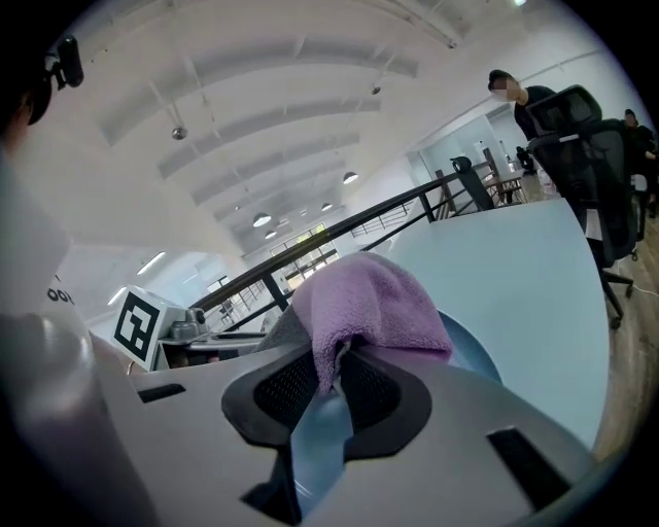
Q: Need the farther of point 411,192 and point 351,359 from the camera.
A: Point 411,192.
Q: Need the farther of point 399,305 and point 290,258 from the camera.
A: Point 290,258.
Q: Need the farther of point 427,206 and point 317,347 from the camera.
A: Point 427,206.
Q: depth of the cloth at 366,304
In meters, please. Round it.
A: 0.10 metres.
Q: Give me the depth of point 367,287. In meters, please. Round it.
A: 0.10 metres.
